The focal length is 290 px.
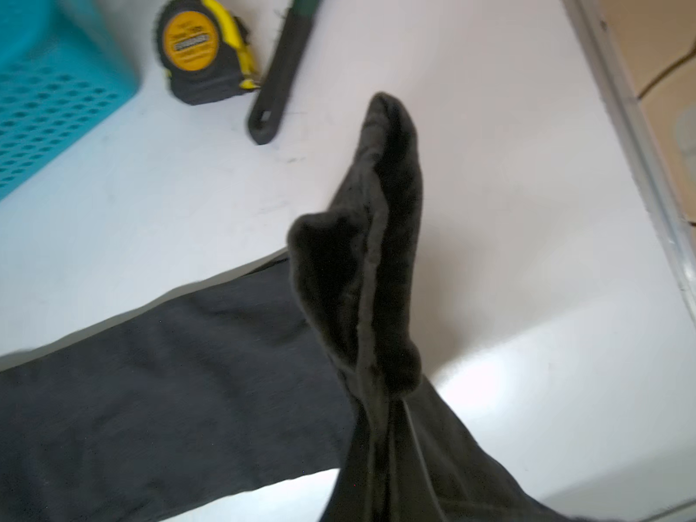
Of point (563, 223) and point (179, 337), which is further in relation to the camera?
point (179, 337)

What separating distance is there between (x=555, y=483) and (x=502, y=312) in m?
0.142

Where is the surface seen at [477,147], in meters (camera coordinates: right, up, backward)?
(0.112, 0.091, -0.240)

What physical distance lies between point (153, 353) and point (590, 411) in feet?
1.253

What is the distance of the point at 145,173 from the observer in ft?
0.918

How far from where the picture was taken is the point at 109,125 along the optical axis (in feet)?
0.930

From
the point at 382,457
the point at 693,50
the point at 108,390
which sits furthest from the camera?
the point at 108,390

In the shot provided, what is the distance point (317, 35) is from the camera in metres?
0.257

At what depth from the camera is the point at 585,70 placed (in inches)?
8.87

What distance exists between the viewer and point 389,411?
73 mm

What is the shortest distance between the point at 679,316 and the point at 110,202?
50.3 centimetres

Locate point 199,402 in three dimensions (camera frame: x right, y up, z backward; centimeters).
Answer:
(-12.9, -11.7, -27.7)

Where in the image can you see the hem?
(373, 271)

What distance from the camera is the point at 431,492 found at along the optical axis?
0.061 m

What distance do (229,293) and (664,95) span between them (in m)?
0.408

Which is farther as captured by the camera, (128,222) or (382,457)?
(128,222)

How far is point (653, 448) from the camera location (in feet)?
0.734

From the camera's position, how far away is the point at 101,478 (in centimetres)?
29.3
